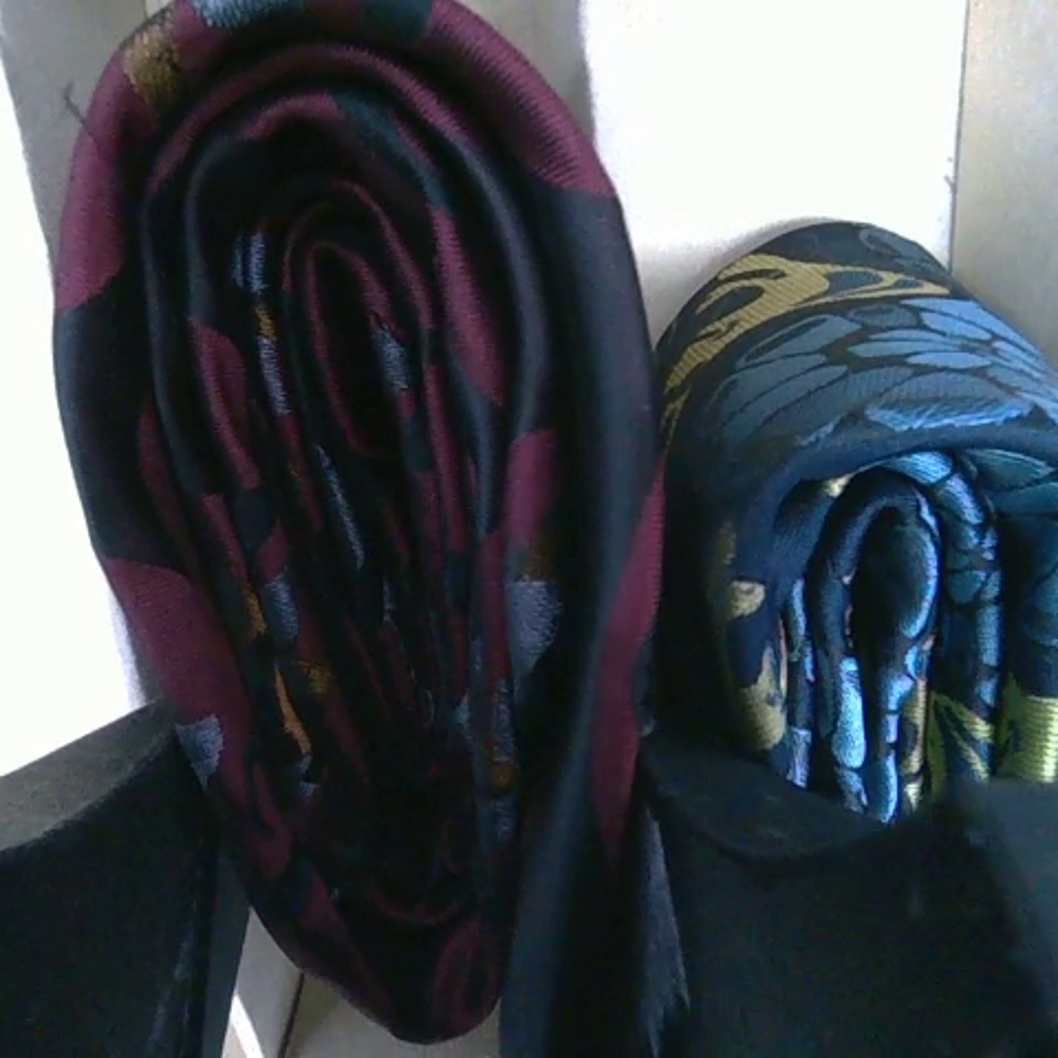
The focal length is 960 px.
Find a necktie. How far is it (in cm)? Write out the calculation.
Position in the image: (358, 364)
Opposite edges: (94, 536), (662, 518)
Size in the image = sqrt((662 - 94)^2 + (536 - 518)^2) = 568 px
Real size: about 5.4 cm
Depth = focal length * real size / size in the image = 960 * 5.4 / 568 = 9.1 cm
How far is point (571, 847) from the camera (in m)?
0.089
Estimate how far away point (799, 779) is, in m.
0.116
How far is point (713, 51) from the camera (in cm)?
13.2
